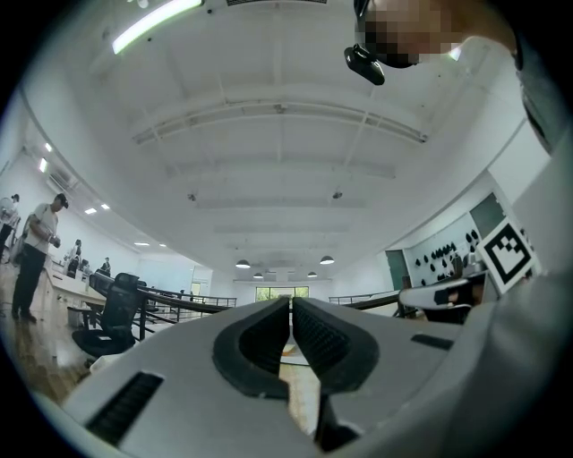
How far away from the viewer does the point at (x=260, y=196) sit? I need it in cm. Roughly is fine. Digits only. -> 374
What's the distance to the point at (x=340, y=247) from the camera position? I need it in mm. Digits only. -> 6269
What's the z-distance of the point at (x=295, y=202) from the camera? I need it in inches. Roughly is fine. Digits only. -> 154
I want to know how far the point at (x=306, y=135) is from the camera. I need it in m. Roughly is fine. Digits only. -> 2.18
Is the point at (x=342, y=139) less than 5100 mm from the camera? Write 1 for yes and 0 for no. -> 1
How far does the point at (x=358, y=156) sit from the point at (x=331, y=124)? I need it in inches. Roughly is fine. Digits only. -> 39
